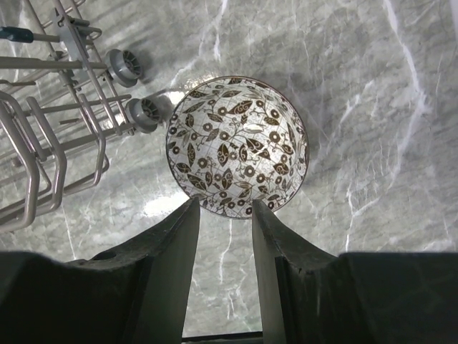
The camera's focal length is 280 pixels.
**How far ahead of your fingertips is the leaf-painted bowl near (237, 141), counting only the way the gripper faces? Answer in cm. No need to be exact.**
11cm

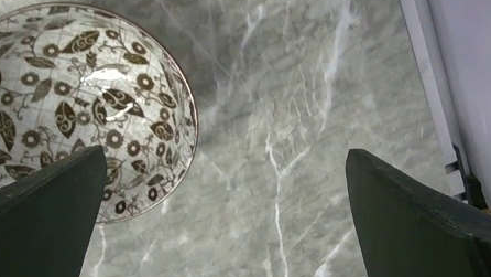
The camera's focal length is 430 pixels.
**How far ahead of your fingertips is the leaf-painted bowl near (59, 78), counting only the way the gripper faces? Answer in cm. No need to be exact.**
9cm

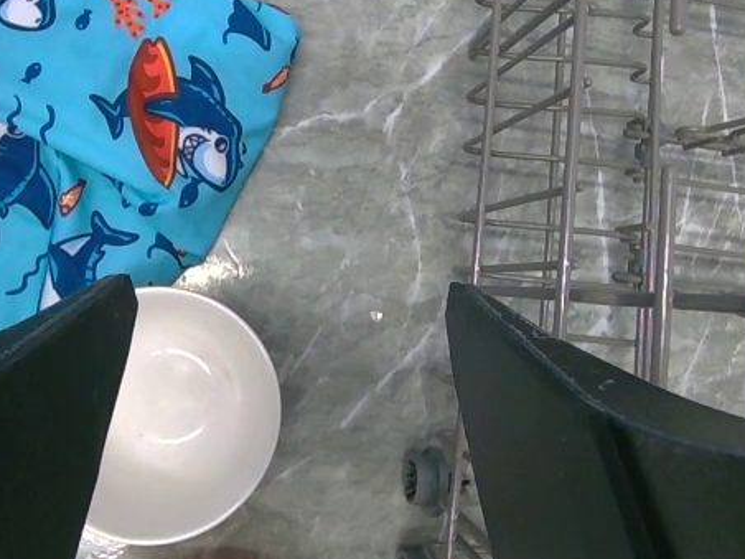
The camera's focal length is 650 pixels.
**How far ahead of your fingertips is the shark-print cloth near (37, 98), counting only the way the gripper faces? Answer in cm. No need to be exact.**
16cm

